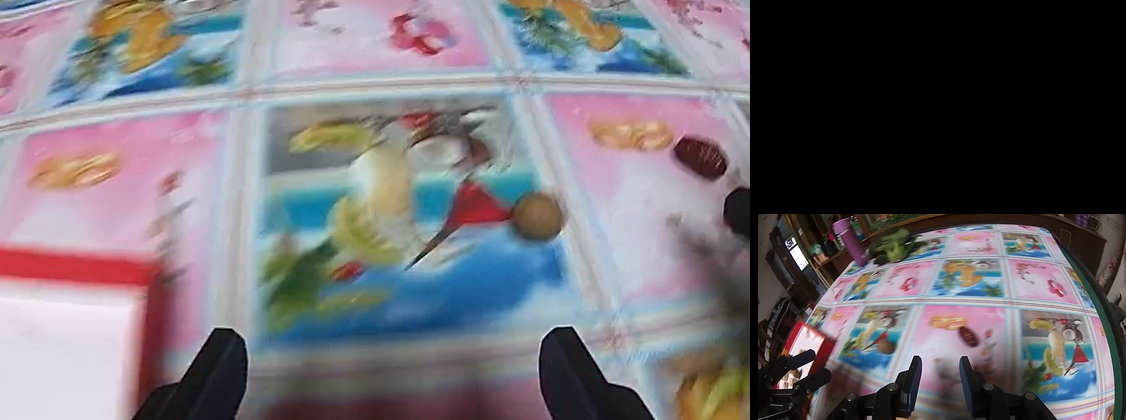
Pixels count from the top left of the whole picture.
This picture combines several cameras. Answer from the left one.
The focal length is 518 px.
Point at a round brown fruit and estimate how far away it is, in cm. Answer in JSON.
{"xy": [540, 215], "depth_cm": 20.0}
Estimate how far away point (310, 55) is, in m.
0.277
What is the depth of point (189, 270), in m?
0.193
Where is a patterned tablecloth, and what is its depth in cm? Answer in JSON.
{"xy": [397, 47], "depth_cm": 28.3}
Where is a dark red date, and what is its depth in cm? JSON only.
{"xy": [701, 160], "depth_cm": 22.8}
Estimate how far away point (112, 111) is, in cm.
24.6
